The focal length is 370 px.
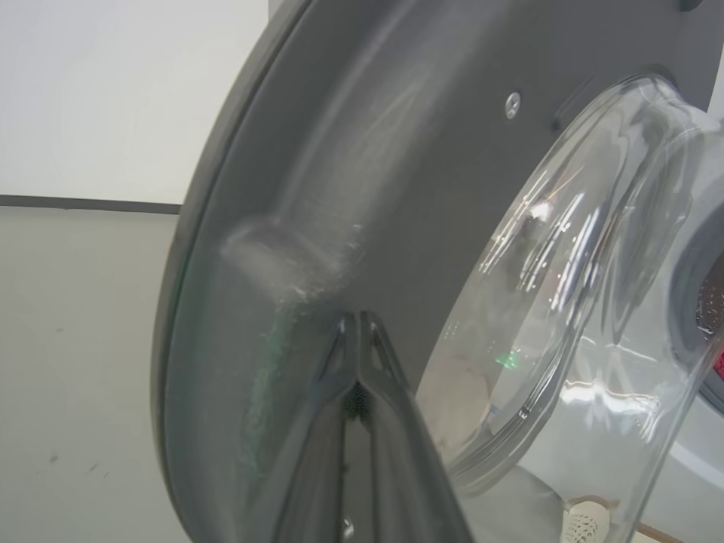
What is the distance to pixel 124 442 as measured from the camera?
1.924ft

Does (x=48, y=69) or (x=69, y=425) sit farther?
(x=48, y=69)

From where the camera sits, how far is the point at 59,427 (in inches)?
23.23

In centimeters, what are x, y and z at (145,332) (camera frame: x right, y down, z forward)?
(-47.8, 13.8, 80.0)

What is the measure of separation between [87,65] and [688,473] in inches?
65.34

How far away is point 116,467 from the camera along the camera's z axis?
55.1 centimetres

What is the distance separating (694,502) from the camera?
0.424 m

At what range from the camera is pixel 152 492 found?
0.524 metres

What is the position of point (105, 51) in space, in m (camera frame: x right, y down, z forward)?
(-0.791, -0.679, 1.065)

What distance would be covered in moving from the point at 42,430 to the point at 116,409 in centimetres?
11.1

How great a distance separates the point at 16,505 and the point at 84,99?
1.161 m

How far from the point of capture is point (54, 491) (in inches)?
19.95

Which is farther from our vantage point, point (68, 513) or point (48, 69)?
point (48, 69)

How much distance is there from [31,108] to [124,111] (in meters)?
0.286

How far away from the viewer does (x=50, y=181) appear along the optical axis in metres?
1.202

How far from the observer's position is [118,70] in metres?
1.098
